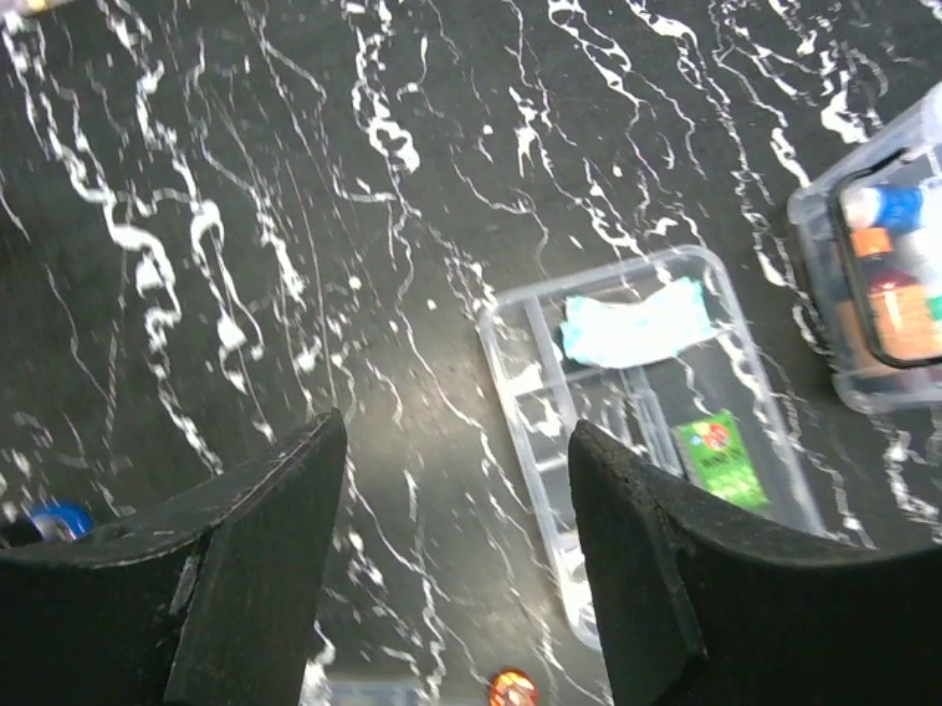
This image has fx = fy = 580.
How far do the fingertips need to slide left or right to match up with the green packet near (711,444)?
right 14.6 cm
How far does the camera sit from the green packet near (711,444)?
33.1 cm
